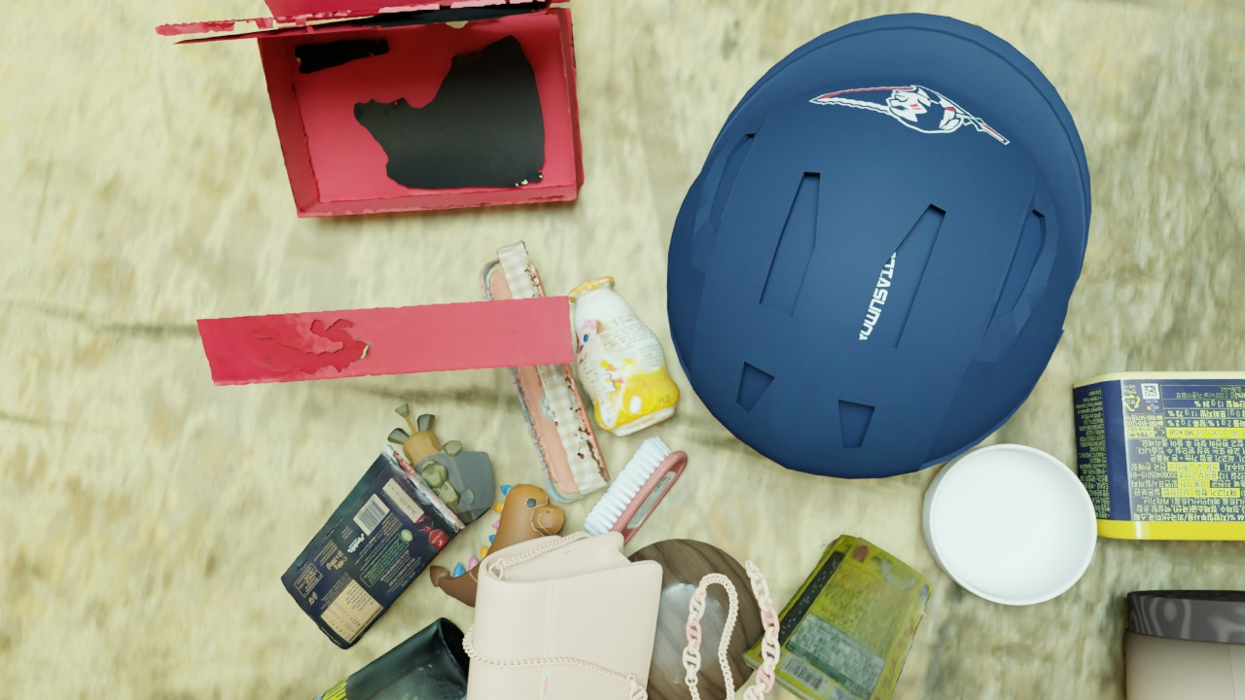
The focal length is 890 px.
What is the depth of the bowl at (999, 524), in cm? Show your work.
Edges: (921, 524), (1097, 524)
Physical size: about 11.8 cm
Size in pixels = 1097 - 921 = 176 px
Depth = focal length * physical size / size in pixels = 890 * 11.8 / 176 = 59.7 cm
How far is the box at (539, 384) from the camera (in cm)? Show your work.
Edges: (500, 248), (584, 496)
Physical size: about 18.4 cm
Size in pixels = sqrt((584 - 500)^2 + (496 - 248)^2) = 262 px
Depth = focal length * physical size / size in pixels = 890 * 18.4 / 262 = 62.5 cm
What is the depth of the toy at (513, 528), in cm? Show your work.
Edges: (446, 594), (548, 496)
Physical size: about 10.0 cm
Size in pixels = sqrt((548 - 446)^2 + (594 - 496)^2) = 141 px
Depth = focal length * physical size / size in pixels = 890 * 10.0 / 141 = 63.1 cm
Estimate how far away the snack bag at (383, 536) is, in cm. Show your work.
Edges: (425, 484), (307, 614)
Physical size: about 12.1 cm
Size in pixels = sqrt((425 - 307)^2 + (614 - 484)^2) = 176 px
Depth = focal length * physical size / size in pixels = 890 * 12.1 / 176 = 61.2 cm
